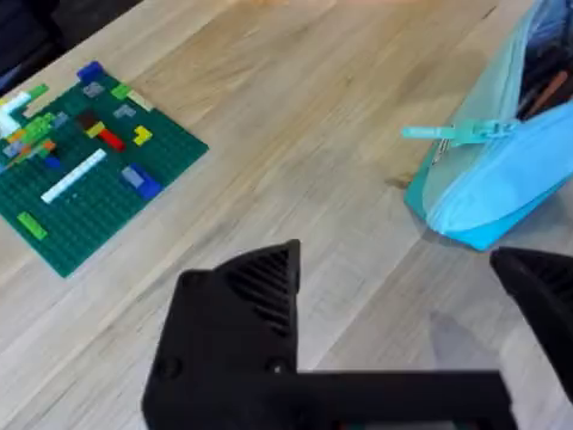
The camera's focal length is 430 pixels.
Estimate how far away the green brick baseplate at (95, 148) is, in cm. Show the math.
Physical span ≈ 15.8 cm
Opposite edges: (10, 225), (145, 104)
Span in the image = √((145 - 10)² + (225 - 104)²) = 181 px
Distance = focal length × physical span / span in the image = 430 × 15.8 / 181 = 37.5 cm
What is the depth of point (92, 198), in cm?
37.4
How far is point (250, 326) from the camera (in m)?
0.119
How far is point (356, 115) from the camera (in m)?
0.405
